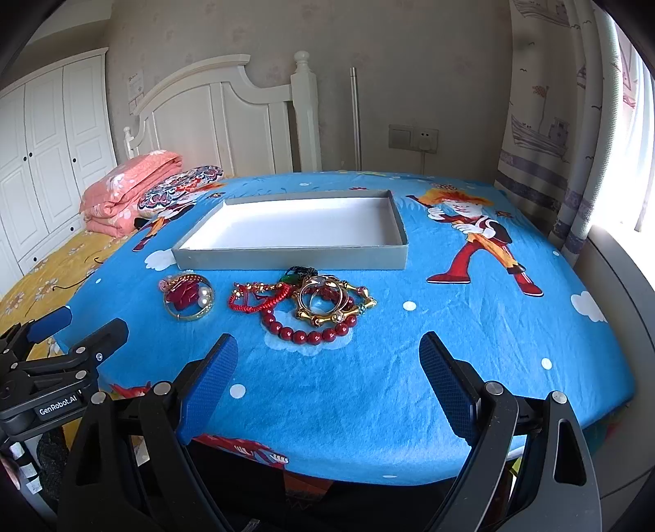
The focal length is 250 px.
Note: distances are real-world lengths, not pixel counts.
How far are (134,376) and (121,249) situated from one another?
0.359m

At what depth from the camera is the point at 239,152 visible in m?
1.002

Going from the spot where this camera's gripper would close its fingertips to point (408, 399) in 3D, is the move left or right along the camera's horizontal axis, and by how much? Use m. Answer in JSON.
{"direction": "right", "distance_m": 0.055}

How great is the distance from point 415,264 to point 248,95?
1.001 m

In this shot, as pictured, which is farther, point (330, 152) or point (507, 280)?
point (330, 152)

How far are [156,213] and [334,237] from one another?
0.747 m

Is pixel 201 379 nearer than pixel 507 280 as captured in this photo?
Yes

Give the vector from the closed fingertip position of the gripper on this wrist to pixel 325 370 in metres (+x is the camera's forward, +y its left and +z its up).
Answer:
(0.052, 0.004, -0.039)

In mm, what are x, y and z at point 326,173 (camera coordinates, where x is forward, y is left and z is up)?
(599, 6, 243)

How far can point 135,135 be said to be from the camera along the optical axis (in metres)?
1.211

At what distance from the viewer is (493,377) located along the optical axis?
15.5 centimetres

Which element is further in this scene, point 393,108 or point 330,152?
point 330,152

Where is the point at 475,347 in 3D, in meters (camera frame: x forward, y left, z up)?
(0.181, -0.123, -0.065)

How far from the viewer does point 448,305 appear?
0.224 meters

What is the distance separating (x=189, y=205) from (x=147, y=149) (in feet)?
4.287

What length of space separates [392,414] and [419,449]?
32 millimetres

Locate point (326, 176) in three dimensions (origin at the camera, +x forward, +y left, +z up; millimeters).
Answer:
(573, 8, 224)

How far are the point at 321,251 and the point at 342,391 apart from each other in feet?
0.473

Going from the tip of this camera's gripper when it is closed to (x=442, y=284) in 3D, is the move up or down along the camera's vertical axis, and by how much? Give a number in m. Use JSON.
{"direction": "up", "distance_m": 0.022}

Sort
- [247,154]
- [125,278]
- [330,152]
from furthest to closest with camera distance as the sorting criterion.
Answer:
1. [247,154]
2. [330,152]
3. [125,278]

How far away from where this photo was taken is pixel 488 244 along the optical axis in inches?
12.03

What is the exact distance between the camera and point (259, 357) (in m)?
0.194

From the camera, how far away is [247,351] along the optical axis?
0.199 metres

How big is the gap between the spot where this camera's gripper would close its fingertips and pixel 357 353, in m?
0.073

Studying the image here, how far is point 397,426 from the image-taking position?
14.0 cm

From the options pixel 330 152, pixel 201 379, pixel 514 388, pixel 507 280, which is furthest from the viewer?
pixel 330 152

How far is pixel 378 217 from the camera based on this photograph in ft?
1.222
